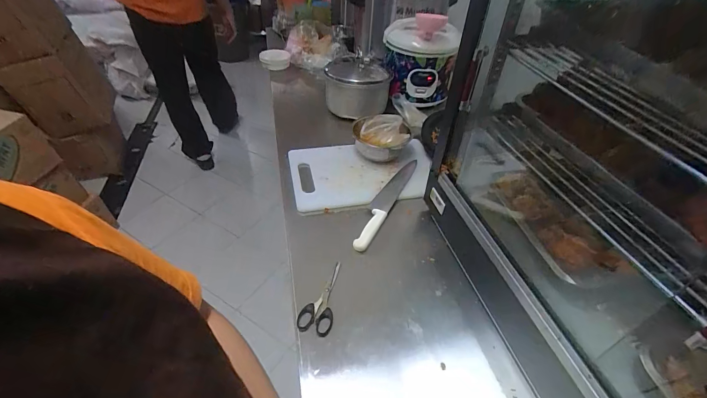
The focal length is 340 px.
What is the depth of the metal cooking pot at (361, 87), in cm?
110.6
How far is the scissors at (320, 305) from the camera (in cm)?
62.6
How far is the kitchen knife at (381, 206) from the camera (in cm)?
81.7
